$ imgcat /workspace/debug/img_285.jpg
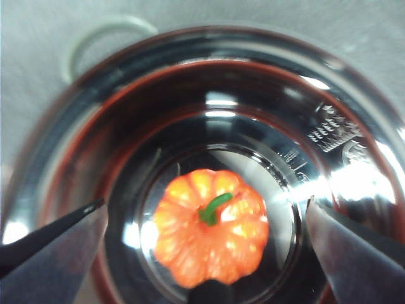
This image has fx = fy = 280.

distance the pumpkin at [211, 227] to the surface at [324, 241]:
70 mm.
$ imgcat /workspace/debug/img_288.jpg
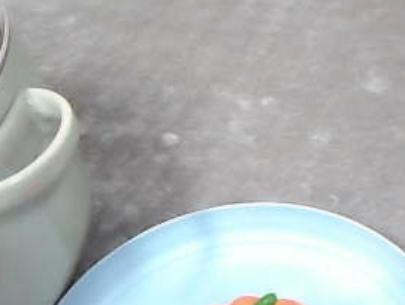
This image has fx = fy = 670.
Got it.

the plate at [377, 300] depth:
326 mm.
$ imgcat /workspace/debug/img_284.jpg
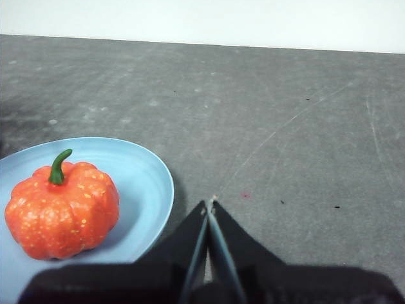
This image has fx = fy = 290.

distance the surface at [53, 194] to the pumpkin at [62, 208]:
16 mm.
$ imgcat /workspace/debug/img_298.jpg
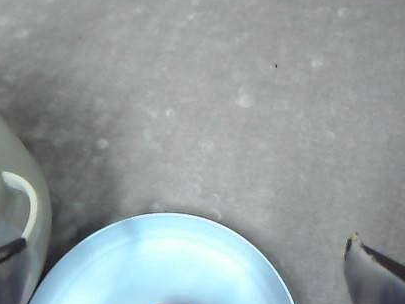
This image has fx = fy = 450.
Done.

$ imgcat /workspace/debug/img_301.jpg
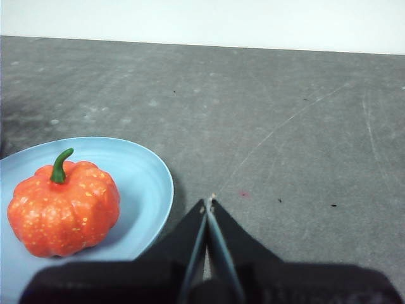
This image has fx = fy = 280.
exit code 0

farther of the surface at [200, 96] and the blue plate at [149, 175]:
The surface at [200, 96].
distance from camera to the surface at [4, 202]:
282 mm.
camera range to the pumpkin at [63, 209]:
211 mm.
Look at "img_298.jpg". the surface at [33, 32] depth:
528 mm.
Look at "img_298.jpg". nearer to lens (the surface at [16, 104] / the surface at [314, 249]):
The surface at [314, 249].
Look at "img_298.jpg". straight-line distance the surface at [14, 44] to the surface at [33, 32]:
27 mm.
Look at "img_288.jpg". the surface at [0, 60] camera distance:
307 mm.
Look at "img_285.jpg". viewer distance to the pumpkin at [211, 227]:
167 mm.
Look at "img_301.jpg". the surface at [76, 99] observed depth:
475 mm.
